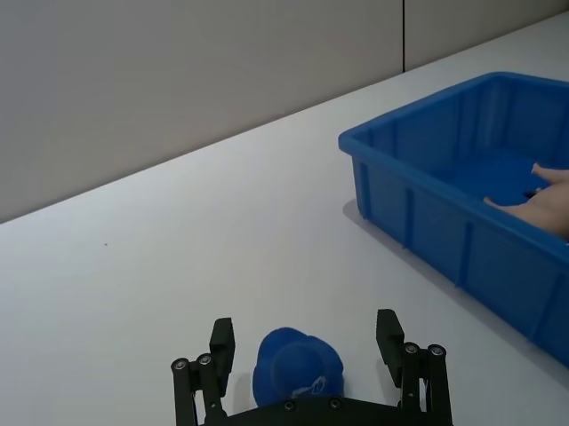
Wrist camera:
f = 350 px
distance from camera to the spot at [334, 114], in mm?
Roughly 472 mm.

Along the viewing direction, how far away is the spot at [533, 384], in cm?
Roughly 16.6 cm.

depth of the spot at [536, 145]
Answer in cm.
Roughly 29.1 cm.

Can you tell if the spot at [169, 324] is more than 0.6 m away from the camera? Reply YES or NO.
NO.

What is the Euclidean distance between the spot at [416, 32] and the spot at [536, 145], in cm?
Roughly 34.5 cm.

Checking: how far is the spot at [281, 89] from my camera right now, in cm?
Roughly 48.9 cm.

